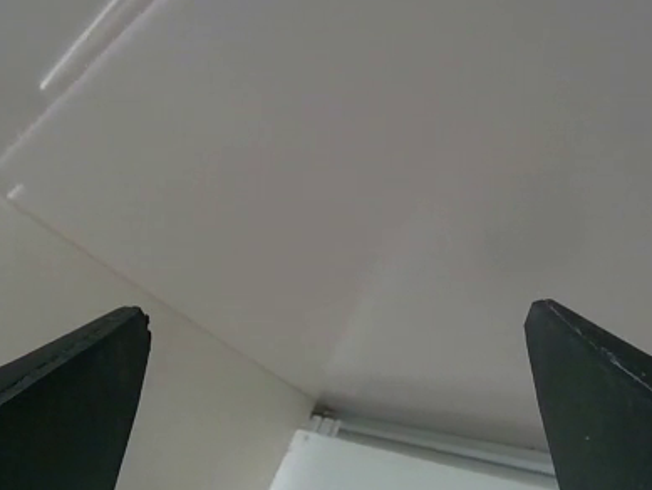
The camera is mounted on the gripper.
Prompt: Does pixel x=297, y=10 fall at a range of less than 16 centimetres from the camera? Return a boolean.
Response: False

Prompt: Give me the difference in range between pixel x=191, y=249 and pixel x=631, y=7, the first being farther.
Response: Approximately 42.0 centimetres

Prompt: how much further is pixel x=51, y=276 than pixel x=295, y=126 from the cam
Response: Approximately 33.4 centimetres

Prompt: Which of pixel x=168, y=135 and pixel x=394, y=145 is at the front, depth-wise?
Response: Pixel x=394, y=145

Prompt: Estimate, in the real 3D scene, the distance from pixel x=51, y=276 to pixel x=191, y=249.
Response: Approximately 20.7 centimetres

